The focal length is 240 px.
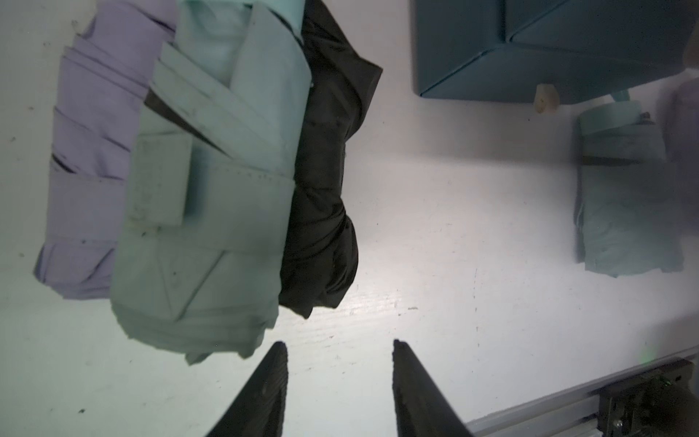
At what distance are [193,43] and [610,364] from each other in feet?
1.729

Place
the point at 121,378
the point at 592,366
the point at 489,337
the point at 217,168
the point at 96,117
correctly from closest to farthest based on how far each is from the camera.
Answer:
1. the point at 217,168
2. the point at 96,117
3. the point at 121,378
4. the point at 489,337
5. the point at 592,366

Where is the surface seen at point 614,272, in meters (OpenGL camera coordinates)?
(0.276, -0.054, -0.250)

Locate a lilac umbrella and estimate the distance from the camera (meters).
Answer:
[86, 170], 0.115 meters

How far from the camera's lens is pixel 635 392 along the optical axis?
32.0cm

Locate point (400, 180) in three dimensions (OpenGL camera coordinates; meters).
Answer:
(0.046, 0.028, -0.204)

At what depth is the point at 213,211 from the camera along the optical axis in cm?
9.3

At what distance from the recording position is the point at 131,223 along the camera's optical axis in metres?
0.100

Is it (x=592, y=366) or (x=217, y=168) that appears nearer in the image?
(x=217, y=168)

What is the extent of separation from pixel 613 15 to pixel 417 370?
0.175 metres

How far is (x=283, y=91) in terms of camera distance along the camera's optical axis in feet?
0.339

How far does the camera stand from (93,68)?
115 millimetres

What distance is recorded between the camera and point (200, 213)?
0.092m

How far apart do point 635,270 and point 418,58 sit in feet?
0.949

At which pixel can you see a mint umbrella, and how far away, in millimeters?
[211, 189], 93 millimeters

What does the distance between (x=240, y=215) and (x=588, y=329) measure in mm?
418

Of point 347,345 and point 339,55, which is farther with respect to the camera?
point 347,345

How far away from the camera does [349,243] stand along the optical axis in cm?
14.6

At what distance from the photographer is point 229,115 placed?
0.095 meters
